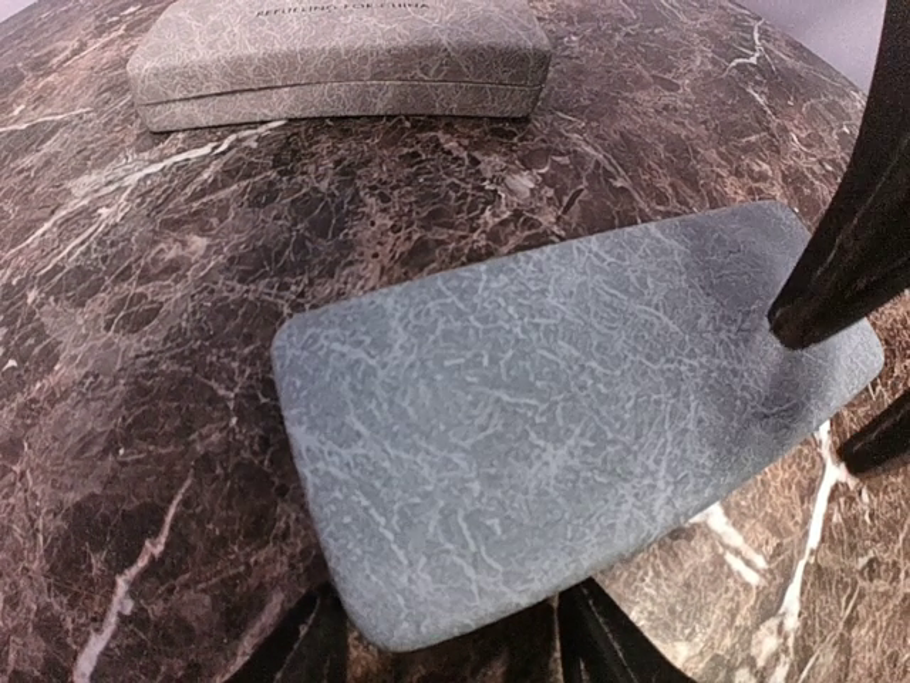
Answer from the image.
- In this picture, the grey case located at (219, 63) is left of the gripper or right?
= left
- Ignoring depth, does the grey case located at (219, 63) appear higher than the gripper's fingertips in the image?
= yes
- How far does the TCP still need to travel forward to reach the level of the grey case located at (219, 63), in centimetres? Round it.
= 10
